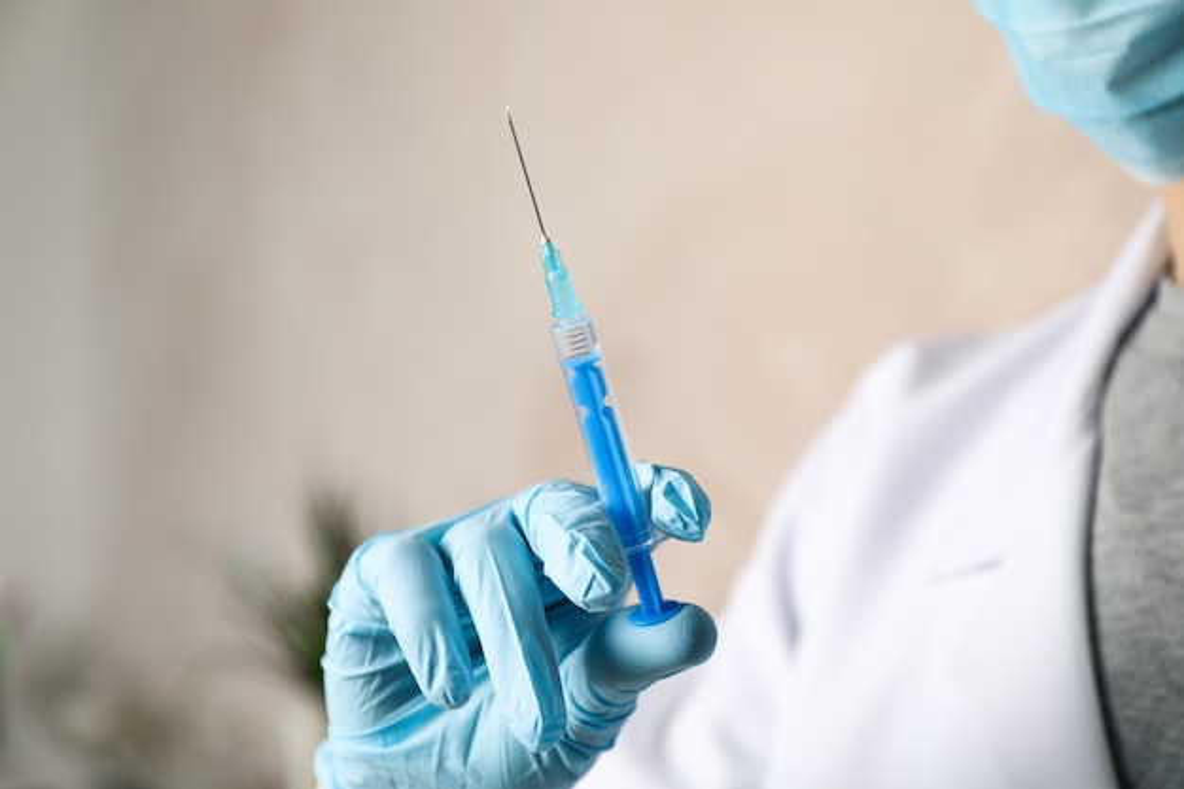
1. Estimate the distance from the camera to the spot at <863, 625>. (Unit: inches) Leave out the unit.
28.9
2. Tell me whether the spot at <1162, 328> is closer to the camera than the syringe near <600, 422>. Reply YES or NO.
NO
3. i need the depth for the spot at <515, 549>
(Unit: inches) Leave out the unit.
20.9
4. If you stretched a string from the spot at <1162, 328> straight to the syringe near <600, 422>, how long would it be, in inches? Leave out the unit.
10.7
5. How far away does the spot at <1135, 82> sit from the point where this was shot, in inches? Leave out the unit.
24.0
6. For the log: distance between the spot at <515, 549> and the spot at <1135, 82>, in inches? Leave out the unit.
10.2
